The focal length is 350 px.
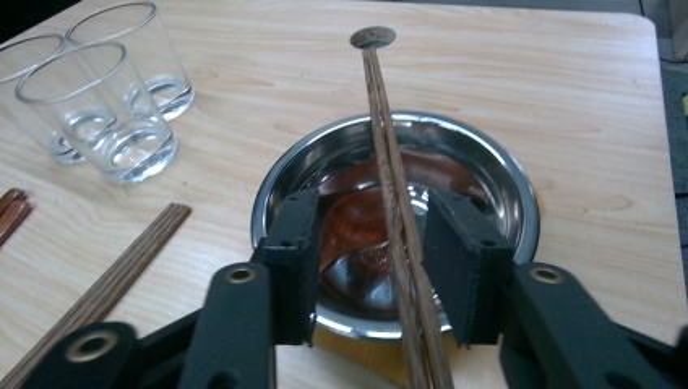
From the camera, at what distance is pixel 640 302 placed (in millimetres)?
173

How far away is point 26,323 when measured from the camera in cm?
21.5

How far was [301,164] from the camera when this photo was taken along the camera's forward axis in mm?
205

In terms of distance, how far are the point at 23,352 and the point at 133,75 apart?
185 mm

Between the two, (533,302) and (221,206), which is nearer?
(533,302)

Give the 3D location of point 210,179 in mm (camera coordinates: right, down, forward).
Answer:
(-103, -12, 273)

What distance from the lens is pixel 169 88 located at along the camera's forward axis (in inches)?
13.07

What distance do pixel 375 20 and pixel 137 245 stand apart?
1.097ft

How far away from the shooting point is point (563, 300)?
0.061 metres

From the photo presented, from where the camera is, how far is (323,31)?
0.400 m

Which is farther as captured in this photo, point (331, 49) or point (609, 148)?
point (331, 49)

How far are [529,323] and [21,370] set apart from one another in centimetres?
25.8

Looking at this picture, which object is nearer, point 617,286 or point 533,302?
point 533,302

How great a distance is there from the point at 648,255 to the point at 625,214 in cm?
2.7

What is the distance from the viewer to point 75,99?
22.1 centimetres

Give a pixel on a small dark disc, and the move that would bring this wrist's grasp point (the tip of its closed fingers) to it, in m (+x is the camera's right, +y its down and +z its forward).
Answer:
(374, 36), offset (0.025, -0.176, 0.265)

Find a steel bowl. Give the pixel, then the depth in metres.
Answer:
(487, 162), 0.186 metres

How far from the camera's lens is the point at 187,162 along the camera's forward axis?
0.947ft

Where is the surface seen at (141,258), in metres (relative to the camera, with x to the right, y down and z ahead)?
(-0.130, 0.042, 0.228)
